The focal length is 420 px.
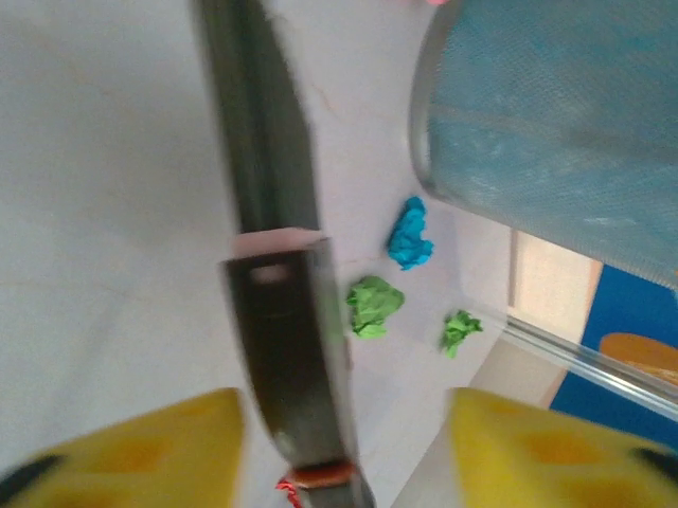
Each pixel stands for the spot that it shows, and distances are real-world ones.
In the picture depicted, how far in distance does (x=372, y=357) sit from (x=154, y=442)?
37.6cm

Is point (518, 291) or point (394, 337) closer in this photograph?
point (394, 337)

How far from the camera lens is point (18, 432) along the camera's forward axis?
0.626ft

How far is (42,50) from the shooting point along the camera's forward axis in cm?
15.1

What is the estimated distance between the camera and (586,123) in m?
0.246

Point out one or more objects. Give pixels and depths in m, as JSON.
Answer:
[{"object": "bin", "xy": [551, 116], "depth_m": 0.259}]

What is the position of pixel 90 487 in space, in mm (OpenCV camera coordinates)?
(-37, 35, 62)

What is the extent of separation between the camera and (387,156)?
33.4 cm

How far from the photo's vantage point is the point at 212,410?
0.082m

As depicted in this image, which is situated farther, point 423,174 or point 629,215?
point 423,174

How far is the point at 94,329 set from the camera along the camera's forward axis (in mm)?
202

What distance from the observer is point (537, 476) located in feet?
0.208

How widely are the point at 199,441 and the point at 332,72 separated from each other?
239 mm

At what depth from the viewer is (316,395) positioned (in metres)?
0.075

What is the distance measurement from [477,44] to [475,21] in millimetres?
19

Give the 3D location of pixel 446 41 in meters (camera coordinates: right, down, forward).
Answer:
(0.079, -0.157, 0.306)

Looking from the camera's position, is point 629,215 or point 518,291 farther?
point 518,291

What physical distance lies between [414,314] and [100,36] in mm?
398
